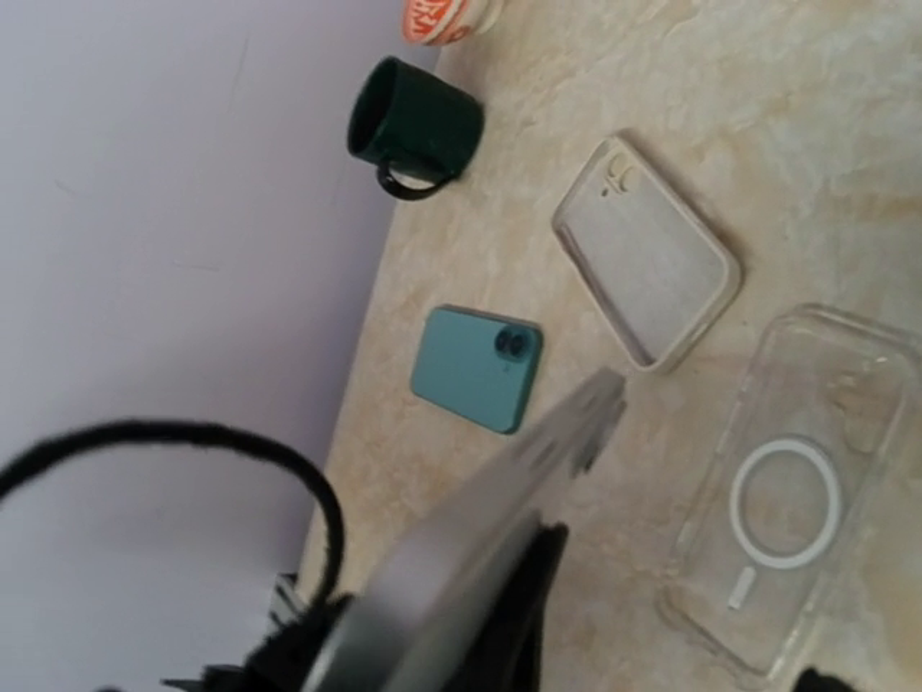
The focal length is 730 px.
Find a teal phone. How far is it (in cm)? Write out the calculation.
Location: (476, 368)
Edges: (462, 416), (490, 314)
Apparent size = √((490 − 462)² + (416 − 314)²) = 106 px
Actual size ≈ 7.3 cm
Distance = focal length × actual size / apparent size = 730 × 7.3 / 106 = 50.3 cm
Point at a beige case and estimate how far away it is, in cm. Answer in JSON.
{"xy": [657, 273], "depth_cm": 38.5}
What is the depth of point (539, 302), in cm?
47.6
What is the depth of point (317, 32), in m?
0.694
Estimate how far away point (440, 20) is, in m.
0.599
